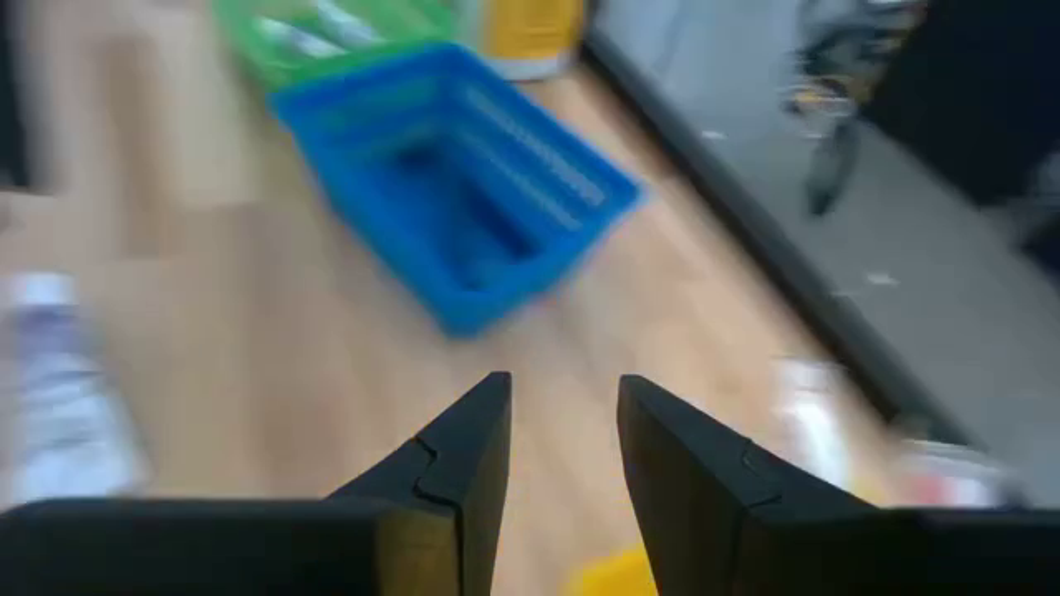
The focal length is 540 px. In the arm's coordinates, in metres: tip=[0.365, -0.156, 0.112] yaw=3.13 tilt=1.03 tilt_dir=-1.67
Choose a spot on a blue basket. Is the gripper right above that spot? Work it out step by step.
Blue basket: pixel (456, 196)
Where the gripper would land: (506, 544)
Offset right in the image ~ -0.033 m
Offset up in the image ~ 0.183 m
Image right, in the arm's axes = (cos(yaw), sin(yaw)) = (cos(3.13), sin(3.13)) = (-1.000, 0.012)
Image up, in the arm's axes = (-sin(yaw), cos(yaw)) = (-0.012, -1.000)
Move = offset right * image right + offset up * image up = -0.033 * (-1.000, 0.012) + 0.183 * (-0.012, -1.000) = (0.031, -0.183) m
New position = tip + move = (0.365, -0.156) + (0.031, -0.183) = (0.396, -0.339) m
Length of the move = sqrt(0.031**2 + (-0.183)**2) = 0.186 m
Lined up (within 0.02 m)? 0.186 >= 0.02, so no
